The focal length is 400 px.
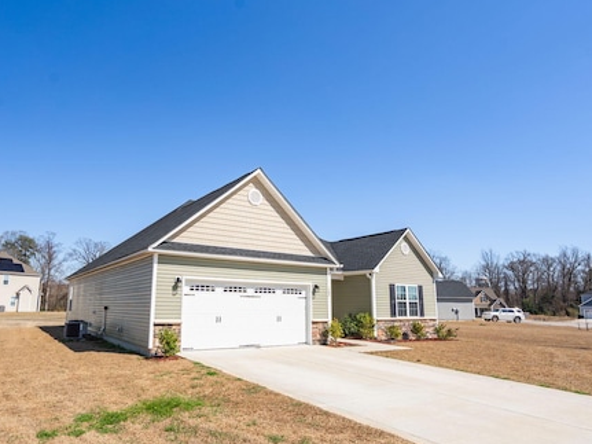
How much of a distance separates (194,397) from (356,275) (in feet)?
49.0

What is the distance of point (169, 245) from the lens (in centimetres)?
1254

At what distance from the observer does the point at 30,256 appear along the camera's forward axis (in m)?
55.9

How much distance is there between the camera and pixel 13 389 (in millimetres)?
7299

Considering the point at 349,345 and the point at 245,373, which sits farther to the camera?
the point at 349,345

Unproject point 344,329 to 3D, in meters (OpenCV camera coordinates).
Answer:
(2.29, 5.33, 19.72)

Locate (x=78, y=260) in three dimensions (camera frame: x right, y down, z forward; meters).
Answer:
(-33.03, 5.93, 57.40)

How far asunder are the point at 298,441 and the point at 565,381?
8353 millimetres

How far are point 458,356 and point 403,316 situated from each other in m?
6.78

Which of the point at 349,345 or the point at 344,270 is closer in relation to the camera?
the point at 349,345

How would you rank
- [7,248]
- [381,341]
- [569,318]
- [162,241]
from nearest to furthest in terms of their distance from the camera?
[162,241]
[381,341]
[7,248]
[569,318]

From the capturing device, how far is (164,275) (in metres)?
12.2

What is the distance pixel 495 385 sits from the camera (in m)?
9.08

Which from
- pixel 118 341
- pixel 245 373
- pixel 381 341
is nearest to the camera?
pixel 245 373

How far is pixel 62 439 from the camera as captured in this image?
4778 millimetres

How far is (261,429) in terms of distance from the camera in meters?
5.42

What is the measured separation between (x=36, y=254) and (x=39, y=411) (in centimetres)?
6091

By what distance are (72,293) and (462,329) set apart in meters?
29.4

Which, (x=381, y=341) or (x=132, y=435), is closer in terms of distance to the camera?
(x=132, y=435)

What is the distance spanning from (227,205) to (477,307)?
209ft

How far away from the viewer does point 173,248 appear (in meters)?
12.5

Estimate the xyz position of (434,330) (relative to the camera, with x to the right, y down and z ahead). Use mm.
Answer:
(7395, 5934, 22110)

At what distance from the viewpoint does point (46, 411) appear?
5944 mm
